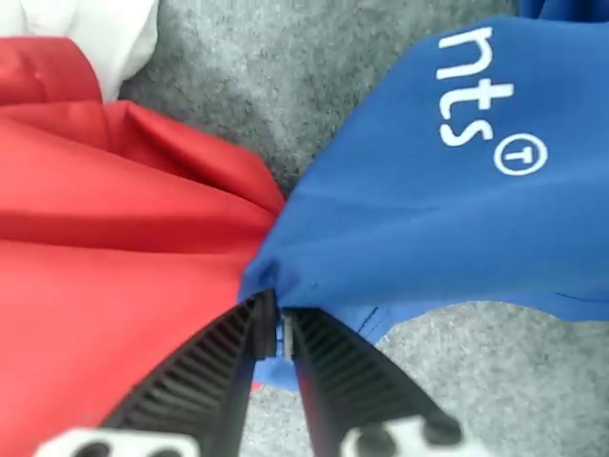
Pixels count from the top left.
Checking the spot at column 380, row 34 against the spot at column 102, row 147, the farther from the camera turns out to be the spot at column 380, row 34.
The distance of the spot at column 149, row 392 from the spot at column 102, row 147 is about 6.8 centimetres.
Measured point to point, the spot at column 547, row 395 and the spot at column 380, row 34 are 16.8 centimetres apart.
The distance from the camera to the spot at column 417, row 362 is 19.0 centimetres.
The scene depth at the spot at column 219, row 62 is 15.9 centimetres.
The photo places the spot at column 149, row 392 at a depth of 8.7 centimetres.
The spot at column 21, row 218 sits 10.6 centimetres from the camera.
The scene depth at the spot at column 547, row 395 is 19.0 centimetres.
